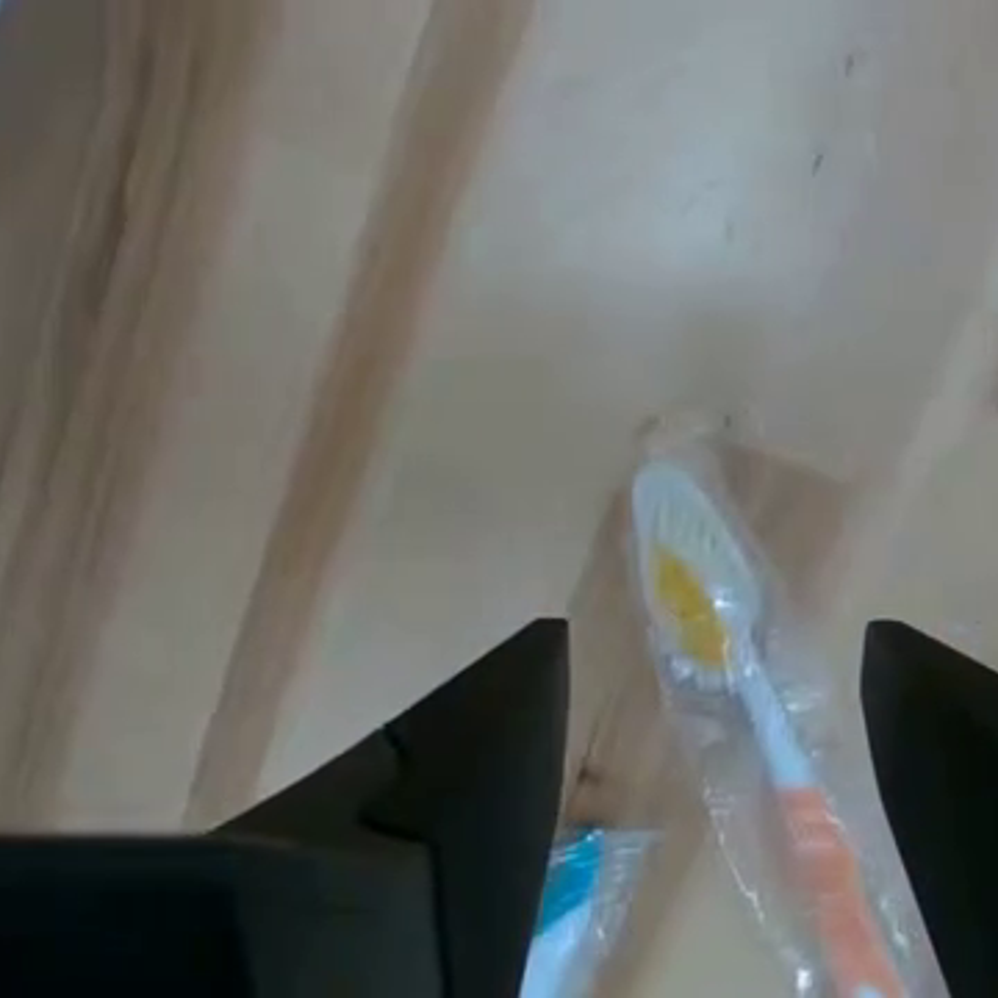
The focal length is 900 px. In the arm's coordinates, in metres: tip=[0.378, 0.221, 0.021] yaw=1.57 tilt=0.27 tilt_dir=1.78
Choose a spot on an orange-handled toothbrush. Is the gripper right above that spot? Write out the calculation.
Orange-handled toothbrush: pixel (722, 661)
Where the gripper would land: (651, 568)
Offset right in the picture ≈ 0.012 m
Offset up in the picture ≈ -0.018 m
Picture right, in the arm's axes = (cos(yaw), sin(yaw)) = (cos(1.57), sin(1.57)) = (0.001, 1.000)
Picture up, in the arm's axes = (-sin(yaw), cos(yaw)) = (-1.000, 0.001)
Move = offset right · picture right + offset up · picture up = 0.012 · (0.001, 1.000) + (-0.018) · (-1.000, 0.001) = (0.018, 0.012) m
Target = tip + move = (0.378, 0.221) + (0.018, 0.012) = (0.396, 0.233) m
Length of the move = √(0.018² + 0.012²) = 0.022 m
Lined up (within 0.02 m)? 0.022 ≥ 0.02, so no
